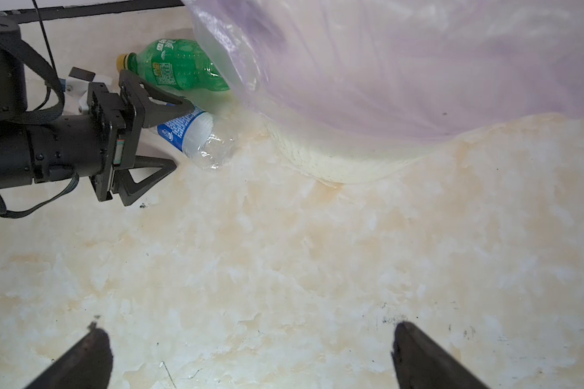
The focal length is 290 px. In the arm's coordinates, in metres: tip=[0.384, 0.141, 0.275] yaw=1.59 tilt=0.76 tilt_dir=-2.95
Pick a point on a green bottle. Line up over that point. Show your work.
Green bottle: pixel (180, 65)
Where the gripper would land: (284, 284)
Offset right in the image ≈ -0.118 m
Offset up in the image ≈ 0.245 m
Image right, in the arm's axes = (cos(yaw), sin(yaw)) = (cos(1.59), sin(1.59)) = (-0.019, 1.000)
Image up, in the arm's axes = (-sin(yaw), cos(yaw)) = (-1.000, -0.019)
Move = offset right * image right + offset up * image up = -0.118 * (-0.019, 1.000) + 0.245 * (-1.000, -0.019) = (-0.243, -0.123) m
Target = tip + move = (0.384, 0.141) + (-0.243, -0.123) = (0.141, 0.018) m
Distance to move = sqrt((-0.243)^2 + (-0.123)^2) = 0.272 m
Lined up before the move (within 0.02 m)? 0.272 >= 0.02, so no
